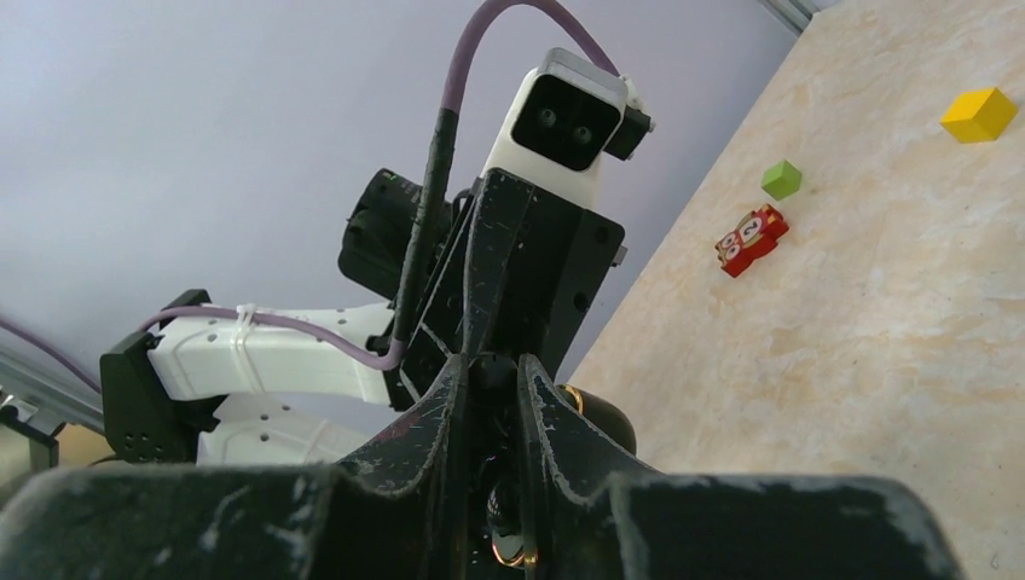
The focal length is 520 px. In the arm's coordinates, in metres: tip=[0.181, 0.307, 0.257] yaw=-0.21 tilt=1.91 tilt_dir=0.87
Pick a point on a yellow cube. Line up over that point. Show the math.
Yellow cube: at (980, 114)
Going straight down, the gripper lands: below the picture
Gap right in the picture ~ 0.257 m
Gap up in the picture ~ 0.228 m
Picture right, in the arm's axes = (cos(yaw), sin(yaw)) = (cos(-0.21), sin(-0.21)) = (0.978, -0.208)
Picture up, in the arm's axes = (-sin(yaw), cos(yaw)) = (0.208, 0.978)
Move = gap right * picture right + gap up * picture up = 0.257 * (0.978, -0.208) + 0.228 * (0.208, 0.978) = (0.299, 0.170) m
Target = tip + move = (0.181, 0.307) + (0.299, 0.170) = (0.480, 0.477) m
Length of the move = sqrt(0.299**2 + 0.170**2) = 0.344 m
Lined up before moving (within 0.02 m)? 0.344 >= 0.02, so no
